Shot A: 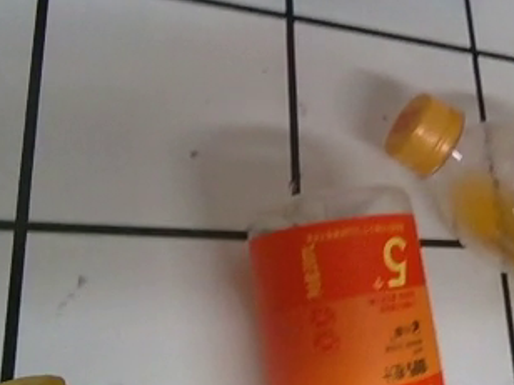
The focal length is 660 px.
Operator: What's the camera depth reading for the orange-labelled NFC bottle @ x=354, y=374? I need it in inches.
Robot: 7.6 in
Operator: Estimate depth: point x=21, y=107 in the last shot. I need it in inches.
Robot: 9.6 in
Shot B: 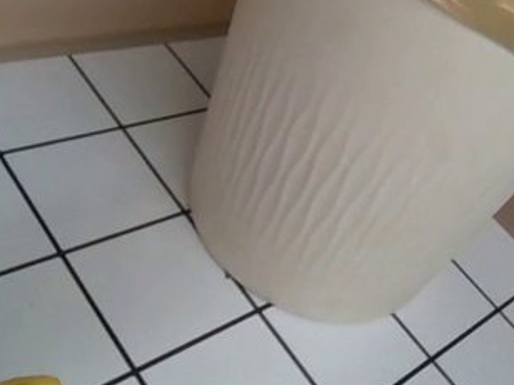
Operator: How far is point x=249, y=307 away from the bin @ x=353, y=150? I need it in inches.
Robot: 6.6 in
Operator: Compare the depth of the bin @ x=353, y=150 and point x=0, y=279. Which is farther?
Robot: point x=0, y=279
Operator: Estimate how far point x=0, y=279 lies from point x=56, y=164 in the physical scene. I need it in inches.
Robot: 4.4 in
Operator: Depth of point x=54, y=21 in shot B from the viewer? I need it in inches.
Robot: 24.8 in
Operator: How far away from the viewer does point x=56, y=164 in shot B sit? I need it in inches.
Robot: 20.7 in
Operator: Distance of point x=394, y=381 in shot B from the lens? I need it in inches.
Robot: 18.9 in
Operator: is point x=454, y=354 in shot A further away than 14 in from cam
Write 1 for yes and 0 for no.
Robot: 0
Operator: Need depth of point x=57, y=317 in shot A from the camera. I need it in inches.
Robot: 9.0 in
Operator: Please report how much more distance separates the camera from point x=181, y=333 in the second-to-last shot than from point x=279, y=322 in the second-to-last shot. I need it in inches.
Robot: 1.3 in
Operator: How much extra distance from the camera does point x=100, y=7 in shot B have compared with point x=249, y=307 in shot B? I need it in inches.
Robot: 6.5 in
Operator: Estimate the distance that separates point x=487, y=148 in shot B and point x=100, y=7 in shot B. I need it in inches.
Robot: 17.1 in
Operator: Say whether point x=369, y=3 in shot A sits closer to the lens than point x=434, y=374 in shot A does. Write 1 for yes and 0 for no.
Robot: 0
